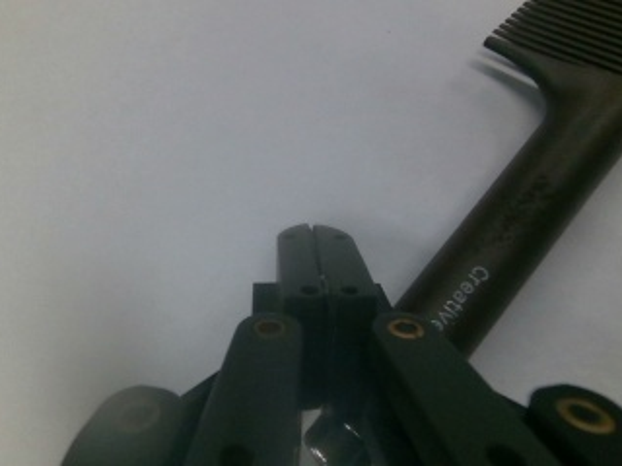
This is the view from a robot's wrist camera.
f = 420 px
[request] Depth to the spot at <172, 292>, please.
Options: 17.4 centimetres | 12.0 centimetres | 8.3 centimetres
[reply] 12.0 centimetres
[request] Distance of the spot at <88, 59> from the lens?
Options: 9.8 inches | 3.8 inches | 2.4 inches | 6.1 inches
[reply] 6.1 inches
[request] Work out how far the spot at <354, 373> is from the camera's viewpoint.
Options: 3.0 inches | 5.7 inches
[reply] 3.0 inches
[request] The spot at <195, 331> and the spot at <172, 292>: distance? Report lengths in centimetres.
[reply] 1.4 centimetres
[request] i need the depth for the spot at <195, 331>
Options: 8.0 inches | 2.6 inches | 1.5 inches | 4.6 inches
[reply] 4.6 inches
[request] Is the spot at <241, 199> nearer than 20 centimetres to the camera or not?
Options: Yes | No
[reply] Yes
